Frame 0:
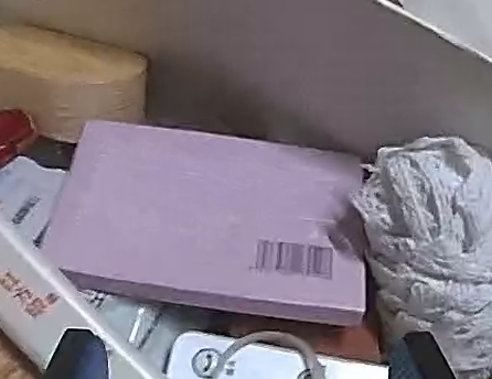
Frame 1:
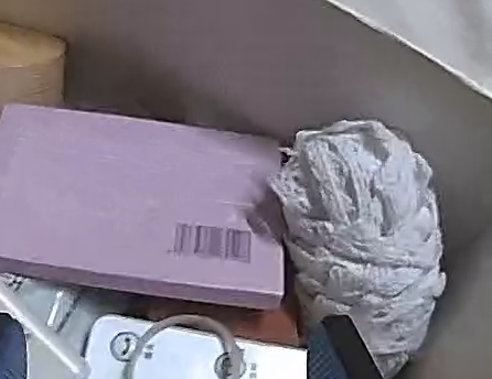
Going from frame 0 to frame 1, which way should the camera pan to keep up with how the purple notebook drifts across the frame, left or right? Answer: Left.
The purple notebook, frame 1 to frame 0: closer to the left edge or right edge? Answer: Right edge.
